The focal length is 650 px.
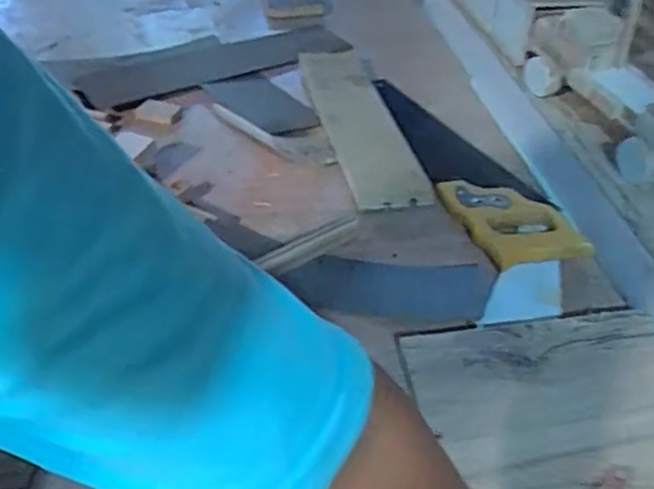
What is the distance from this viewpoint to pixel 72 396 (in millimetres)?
176

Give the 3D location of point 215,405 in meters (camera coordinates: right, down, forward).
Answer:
(-0.032, 0.046, 0.191)

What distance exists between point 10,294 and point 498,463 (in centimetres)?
40.4

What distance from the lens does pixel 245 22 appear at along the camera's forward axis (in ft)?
3.673

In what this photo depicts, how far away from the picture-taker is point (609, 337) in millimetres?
553

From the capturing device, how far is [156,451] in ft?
0.644

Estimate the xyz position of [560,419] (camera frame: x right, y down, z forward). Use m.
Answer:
(0.176, 0.132, 0.497)

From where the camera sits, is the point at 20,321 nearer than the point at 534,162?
Yes

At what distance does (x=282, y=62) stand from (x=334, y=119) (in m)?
0.215

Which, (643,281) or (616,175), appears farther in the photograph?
(616,175)

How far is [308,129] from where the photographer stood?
2.715ft

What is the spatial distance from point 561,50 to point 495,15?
20.0 cm

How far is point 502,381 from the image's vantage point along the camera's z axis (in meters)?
0.524

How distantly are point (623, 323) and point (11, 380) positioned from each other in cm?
51.9

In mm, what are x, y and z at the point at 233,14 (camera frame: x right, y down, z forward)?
(-165, -410, 1148)

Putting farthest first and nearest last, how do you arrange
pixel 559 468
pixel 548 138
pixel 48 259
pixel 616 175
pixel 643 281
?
pixel 548 138 → pixel 616 175 → pixel 643 281 → pixel 559 468 → pixel 48 259

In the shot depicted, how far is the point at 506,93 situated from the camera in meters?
0.844

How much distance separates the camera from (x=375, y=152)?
2.500 feet

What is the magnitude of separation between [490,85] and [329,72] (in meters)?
0.229

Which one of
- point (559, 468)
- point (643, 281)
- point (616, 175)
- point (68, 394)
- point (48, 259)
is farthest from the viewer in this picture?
point (616, 175)

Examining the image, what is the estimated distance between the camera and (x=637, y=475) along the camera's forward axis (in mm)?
462

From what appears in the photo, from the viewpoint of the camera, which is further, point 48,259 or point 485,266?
point 485,266

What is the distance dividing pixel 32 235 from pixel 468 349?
44.3 cm
